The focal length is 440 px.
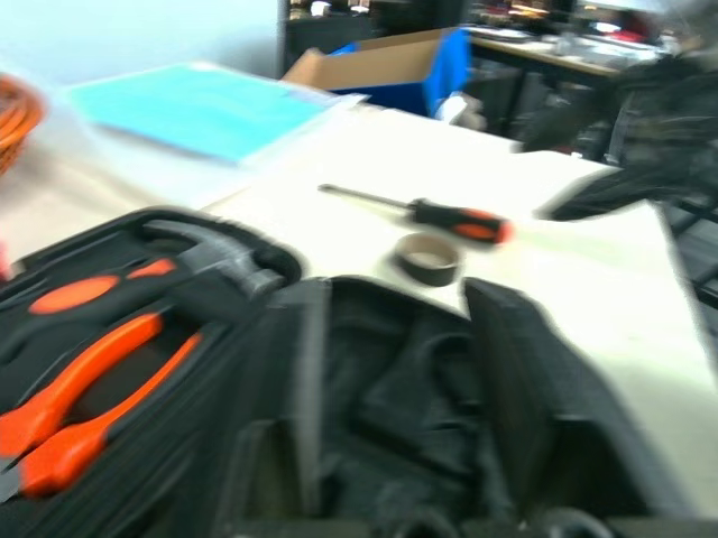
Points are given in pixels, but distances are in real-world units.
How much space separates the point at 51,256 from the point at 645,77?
1.134 feet

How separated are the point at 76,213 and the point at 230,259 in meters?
0.140

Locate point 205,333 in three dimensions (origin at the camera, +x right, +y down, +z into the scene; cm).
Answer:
(-7.6, 3.1, 21.9)

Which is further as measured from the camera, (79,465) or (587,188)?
(587,188)

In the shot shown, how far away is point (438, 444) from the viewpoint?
0.194 metres

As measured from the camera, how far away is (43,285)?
228 mm

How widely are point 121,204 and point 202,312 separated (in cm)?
16.6

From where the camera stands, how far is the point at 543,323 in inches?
3.09

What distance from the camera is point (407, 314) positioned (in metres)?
0.260

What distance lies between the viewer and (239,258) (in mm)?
277

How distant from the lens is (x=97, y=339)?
203mm

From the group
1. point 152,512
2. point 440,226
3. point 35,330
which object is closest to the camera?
point 152,512

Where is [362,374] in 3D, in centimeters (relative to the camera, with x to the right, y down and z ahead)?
(0.2, 5.2, 21.9)

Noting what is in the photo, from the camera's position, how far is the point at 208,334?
0.715 feet

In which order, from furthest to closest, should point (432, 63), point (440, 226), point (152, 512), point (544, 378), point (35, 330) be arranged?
point (432, 63), point (440, 226), point (35, 330), point (152, 512), point (544, 378)

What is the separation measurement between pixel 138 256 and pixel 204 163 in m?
0.177

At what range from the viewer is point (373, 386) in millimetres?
215

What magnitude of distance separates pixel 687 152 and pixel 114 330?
28.5 cm

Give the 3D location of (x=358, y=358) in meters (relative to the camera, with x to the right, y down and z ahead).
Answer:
(0.000, 0.045, 0.228)

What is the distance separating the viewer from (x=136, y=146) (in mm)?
418

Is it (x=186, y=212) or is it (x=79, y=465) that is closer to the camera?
(x=79, y=465)

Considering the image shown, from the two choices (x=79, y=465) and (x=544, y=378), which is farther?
(x=79, y=465)
